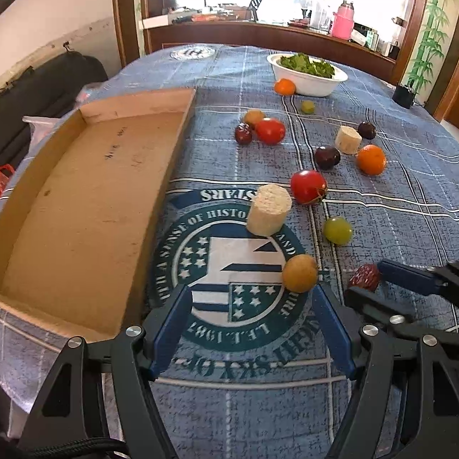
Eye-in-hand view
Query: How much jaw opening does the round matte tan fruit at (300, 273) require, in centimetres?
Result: 2.5 centimetres.
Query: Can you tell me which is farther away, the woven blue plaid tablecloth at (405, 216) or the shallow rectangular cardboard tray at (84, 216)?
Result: The woven blue plaid tablecloth.
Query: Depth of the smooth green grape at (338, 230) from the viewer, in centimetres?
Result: 16.8 centimetres.
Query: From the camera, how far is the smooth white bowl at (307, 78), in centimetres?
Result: 28.7 centimetres.
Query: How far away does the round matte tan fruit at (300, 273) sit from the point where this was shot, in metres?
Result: 0.141 metres.
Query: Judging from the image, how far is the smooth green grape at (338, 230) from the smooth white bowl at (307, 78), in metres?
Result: 0.272 metres.
